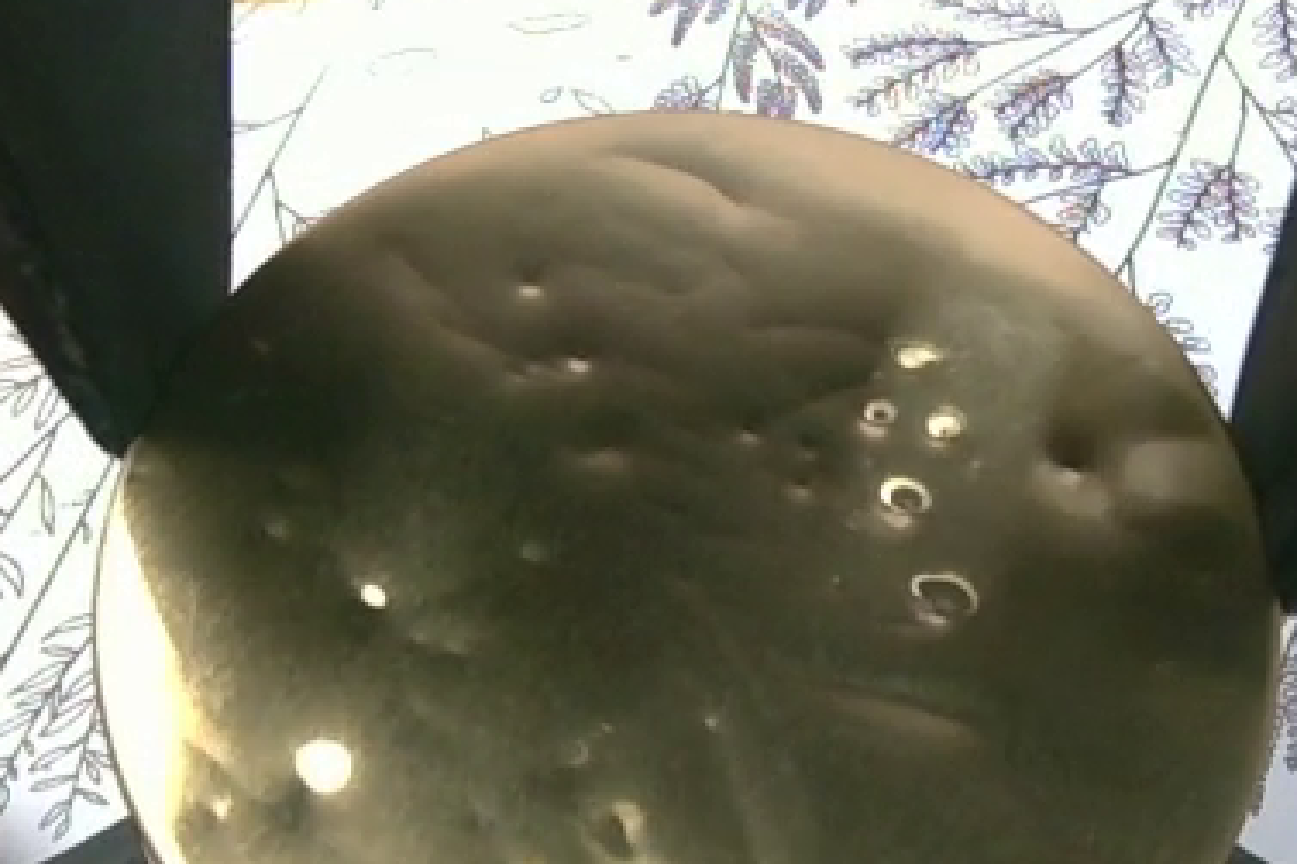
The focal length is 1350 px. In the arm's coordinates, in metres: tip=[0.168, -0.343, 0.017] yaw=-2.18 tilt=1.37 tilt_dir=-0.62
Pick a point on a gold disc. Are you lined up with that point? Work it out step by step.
Gold disc: pixel (686, 648)
Spot straight below the gripper: (676, 784)
Error right in the image ~ 0.000 m
Error up in the image ~ -0.014 m (as if seen from straight overhead; perspective puts the point's pixel above the landing spot)
Image right, in the arm's axes = (cos(yaw), sin(yaw)) = (cos(-2.18), sin(-2.18)) = (-0.572, -0.820)
Image up, in the arm's axes = (-sin(yaw), cos(yaw)) = (0.820, -0.572)
Move = error right * image right + error up * image up = 0.000 * (-0.572, -0.820) + (-0.014) * (0.820, -0.572) = (-0.011, 0.008) m
Goal = tip + move = (0.168, -0.343) + (-0.011, 0.008) = (0.157, -0.335) m
Length of the move = sqrt((-0.011)**2 + 0.008**2) = 0.014 m
Lined up (within 0.02 m)? 0.014 < 0.02, so yes
